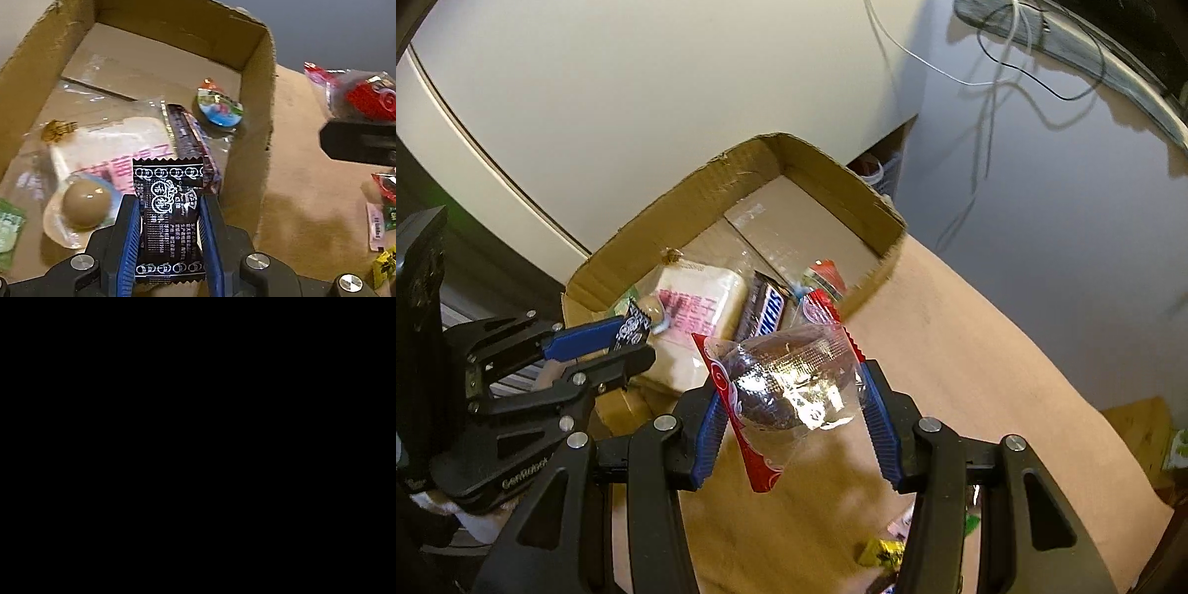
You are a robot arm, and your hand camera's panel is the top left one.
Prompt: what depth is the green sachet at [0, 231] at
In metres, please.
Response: 0.171 m

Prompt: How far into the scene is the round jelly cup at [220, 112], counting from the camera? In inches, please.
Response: 9.4 in

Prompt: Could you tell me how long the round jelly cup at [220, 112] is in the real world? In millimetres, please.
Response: 42 mm

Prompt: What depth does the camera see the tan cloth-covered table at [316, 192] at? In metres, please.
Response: 0.245 m

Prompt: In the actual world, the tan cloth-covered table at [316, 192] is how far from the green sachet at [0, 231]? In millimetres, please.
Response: 250 mm

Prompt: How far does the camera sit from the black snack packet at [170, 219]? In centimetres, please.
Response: 11.5 cm

